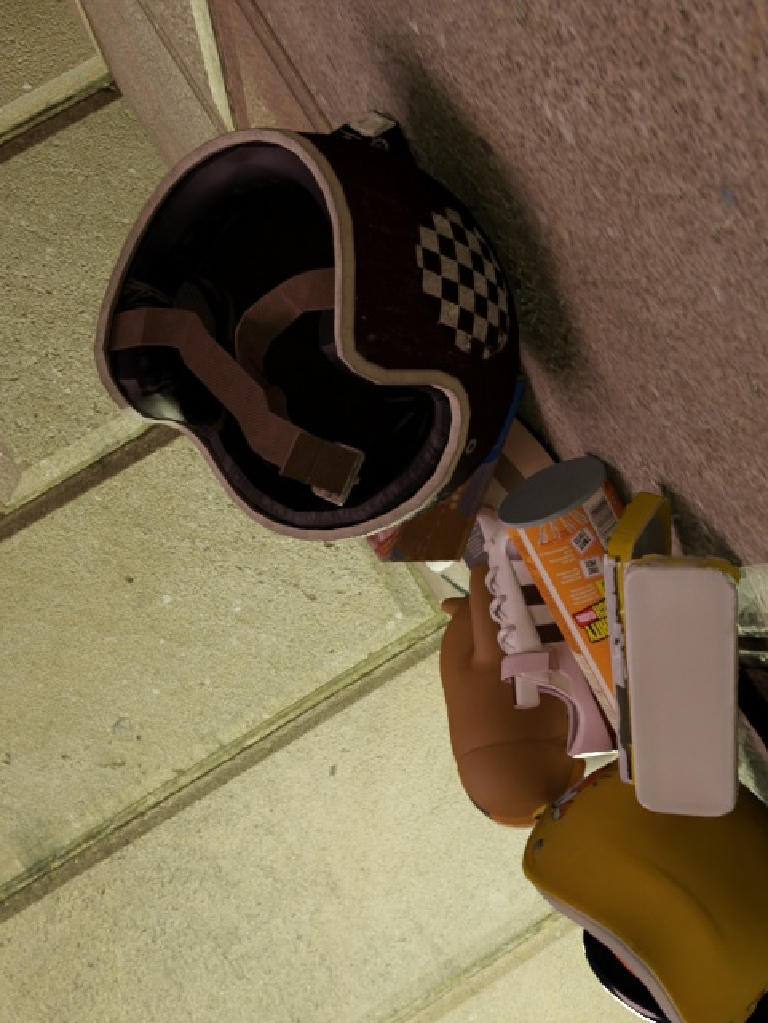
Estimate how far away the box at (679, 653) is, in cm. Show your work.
Edges: (665, 497), (665, 815)
Real size ≈ 18.6 cm
Size in pixels = 815 - 497 = 318 px
Focal length ≈ 1470 px
Distance from the camera = focal length · real size / size in pixels = 1470 · 18.6 / 318 = 86.0 cm
